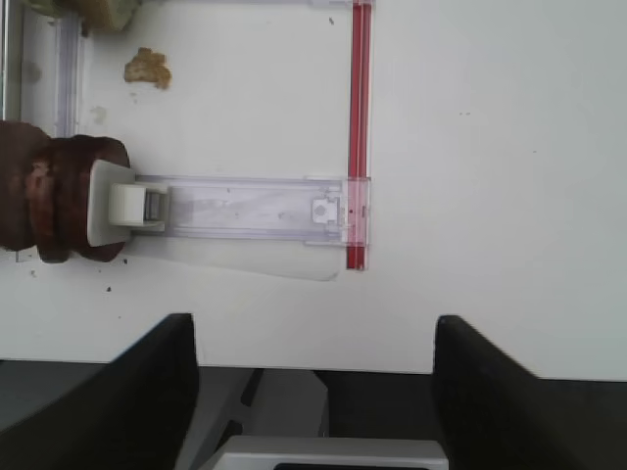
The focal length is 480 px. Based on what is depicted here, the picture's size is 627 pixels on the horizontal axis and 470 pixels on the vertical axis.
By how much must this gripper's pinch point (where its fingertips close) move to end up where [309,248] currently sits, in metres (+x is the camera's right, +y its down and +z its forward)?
(-0.004, -0.017, 0.148)

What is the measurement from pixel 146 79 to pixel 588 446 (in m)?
0.266

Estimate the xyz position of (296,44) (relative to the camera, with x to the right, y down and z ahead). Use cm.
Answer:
(-1.1, -9.8, 26.8)

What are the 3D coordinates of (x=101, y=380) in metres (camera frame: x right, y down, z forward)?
(-0.038, 0.028, 0.086)

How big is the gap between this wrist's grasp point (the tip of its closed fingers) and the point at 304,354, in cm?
15.5

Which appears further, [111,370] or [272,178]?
[272,178]

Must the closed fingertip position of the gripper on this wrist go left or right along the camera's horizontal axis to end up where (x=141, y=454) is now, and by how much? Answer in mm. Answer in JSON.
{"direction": "left", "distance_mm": 32}

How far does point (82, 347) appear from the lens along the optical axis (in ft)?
0.889

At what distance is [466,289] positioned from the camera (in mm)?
266

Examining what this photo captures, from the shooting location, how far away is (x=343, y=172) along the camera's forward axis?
267mm

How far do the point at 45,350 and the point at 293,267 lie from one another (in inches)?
5.78

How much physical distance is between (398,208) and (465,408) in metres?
0.175

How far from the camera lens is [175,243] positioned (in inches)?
10.61

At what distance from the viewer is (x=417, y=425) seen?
281 millimetres

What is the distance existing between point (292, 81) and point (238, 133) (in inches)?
1.65

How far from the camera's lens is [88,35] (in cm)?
27.0

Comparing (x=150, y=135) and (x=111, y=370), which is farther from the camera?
(x=150, y=135)

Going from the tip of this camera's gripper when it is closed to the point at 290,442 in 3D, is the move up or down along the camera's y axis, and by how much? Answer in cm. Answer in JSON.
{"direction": "down", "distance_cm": 8.3}

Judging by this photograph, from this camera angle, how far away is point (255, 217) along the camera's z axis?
26.8 cm

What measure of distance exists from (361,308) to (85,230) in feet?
0.477

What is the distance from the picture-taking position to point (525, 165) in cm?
26.5

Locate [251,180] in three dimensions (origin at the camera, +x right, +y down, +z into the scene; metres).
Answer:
(-0.036, -0.022, 0.268)

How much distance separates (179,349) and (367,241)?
0.170 m

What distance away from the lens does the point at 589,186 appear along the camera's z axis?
26.4 centimetres
